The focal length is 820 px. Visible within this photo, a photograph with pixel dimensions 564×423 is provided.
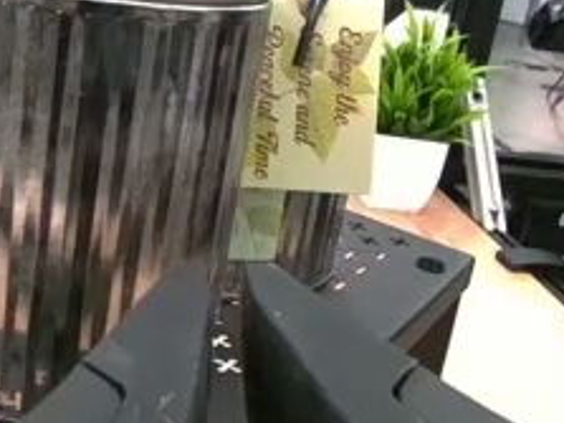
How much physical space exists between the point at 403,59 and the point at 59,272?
60.3 cm

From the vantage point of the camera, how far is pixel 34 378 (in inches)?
6.49

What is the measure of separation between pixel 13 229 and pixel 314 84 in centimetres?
8.8

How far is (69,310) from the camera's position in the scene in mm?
160

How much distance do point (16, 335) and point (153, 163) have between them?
4.5cm

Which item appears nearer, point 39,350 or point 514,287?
point 39,350

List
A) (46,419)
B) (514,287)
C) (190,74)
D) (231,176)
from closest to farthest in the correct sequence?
(46,419)
(190,74)
(231,176)
(514,287)

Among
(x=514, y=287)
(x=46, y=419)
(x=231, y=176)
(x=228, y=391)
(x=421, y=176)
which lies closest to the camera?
(x=46, y=419)

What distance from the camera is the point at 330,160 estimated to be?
213 millimetres

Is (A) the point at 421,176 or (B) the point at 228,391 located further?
(A) the point at 421,176

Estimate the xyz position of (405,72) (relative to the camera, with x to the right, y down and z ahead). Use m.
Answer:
(0.104, -0.121, 0.727)

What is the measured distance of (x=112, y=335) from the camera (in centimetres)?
8.2

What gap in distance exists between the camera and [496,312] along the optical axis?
59.4cm

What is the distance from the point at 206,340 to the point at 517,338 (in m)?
0.51

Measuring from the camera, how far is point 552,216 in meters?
0.87

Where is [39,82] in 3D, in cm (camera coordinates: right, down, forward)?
(-4.4, -2.3, 14.3)

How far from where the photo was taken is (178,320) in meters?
0.09

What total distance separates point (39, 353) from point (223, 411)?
4.6 centimetres

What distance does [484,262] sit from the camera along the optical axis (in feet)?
2.21

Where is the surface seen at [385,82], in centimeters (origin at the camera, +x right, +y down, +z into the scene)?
(8.7, -11.3, 73.1)

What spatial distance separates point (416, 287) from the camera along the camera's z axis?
0.877ft

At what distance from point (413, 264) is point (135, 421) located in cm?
22.1
